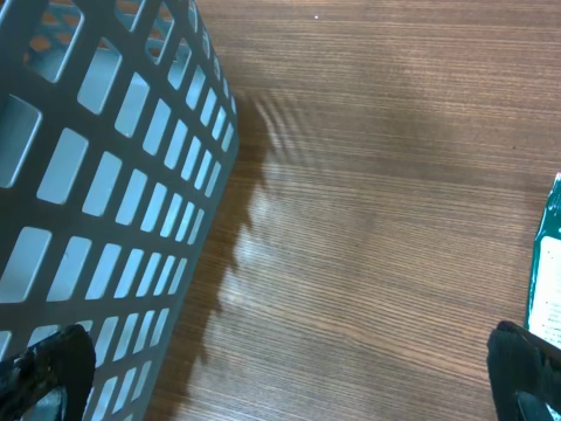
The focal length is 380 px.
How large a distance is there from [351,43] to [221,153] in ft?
0.509

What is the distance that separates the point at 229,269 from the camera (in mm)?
317

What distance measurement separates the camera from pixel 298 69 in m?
0.347

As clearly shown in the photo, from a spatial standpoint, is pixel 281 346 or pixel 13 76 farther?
pixel 281 346

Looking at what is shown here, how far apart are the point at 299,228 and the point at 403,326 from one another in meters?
0.109

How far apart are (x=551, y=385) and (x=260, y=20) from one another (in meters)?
0.382

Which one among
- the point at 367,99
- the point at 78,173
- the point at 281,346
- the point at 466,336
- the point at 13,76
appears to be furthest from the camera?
the point at 367,99

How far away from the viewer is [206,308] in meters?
0.314

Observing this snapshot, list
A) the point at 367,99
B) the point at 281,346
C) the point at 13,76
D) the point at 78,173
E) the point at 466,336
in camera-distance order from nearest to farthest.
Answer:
the point at 13,76, the point at 78,173, the point at 466,336, the point at 281,346, the point at 367,99

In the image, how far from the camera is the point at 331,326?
0.937ft

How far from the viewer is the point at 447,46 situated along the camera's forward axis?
31.7 cm

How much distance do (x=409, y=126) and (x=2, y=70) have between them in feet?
0.882

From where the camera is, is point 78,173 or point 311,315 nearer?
point 78,173

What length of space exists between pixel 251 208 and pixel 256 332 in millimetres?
101

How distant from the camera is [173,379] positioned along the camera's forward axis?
0.306 meters

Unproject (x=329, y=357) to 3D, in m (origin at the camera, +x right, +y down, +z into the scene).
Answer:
(0.036, 0.109, 0.281)

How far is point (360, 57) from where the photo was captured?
1.098 ft

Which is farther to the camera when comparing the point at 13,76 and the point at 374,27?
the point at 374,27

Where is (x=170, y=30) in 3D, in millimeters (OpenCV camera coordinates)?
(-61, -99, 210)

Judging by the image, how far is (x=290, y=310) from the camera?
0.296 meters

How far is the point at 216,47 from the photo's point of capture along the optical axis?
1.238 feet

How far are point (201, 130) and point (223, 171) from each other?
0.060 meters

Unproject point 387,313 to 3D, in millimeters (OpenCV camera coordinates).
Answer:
(79, 77, 278)
